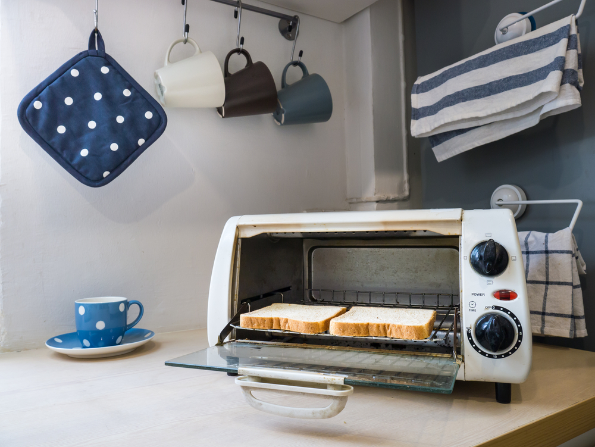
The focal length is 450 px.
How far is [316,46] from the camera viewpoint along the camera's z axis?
1.32 metres

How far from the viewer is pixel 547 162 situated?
100cm

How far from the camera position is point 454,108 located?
1.04m

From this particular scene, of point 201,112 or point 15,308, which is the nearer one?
point 15,308

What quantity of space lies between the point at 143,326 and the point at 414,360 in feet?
2.25

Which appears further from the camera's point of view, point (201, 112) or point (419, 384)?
point (201, 112)

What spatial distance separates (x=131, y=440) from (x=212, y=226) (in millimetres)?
678

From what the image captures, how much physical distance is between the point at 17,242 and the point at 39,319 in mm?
163

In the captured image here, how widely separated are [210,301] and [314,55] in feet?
2.87

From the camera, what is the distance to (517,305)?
1.88ft

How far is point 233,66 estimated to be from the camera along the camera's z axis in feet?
3.78

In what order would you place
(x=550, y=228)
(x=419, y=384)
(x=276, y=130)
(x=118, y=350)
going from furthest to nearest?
1. (x=276, y=130)
2. (x=550, y=228)
3. (x=118, y=350)
4. (x=419, y=384)

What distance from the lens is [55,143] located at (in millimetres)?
895

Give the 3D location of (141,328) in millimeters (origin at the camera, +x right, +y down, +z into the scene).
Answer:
(-360, 242, 1031)

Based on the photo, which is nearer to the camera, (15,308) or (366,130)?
(15,308)

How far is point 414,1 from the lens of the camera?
137cm

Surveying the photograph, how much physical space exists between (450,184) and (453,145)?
0.19 meters

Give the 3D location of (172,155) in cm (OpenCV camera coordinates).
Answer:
(-30, -16, 107)

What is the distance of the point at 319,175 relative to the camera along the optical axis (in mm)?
1320

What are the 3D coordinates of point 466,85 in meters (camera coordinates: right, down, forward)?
(0.39, -0.32, 1.02)

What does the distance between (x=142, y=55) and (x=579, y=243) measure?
104 centimetres

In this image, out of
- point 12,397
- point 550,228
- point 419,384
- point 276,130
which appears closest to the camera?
point 419,384

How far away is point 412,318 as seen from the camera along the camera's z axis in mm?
674
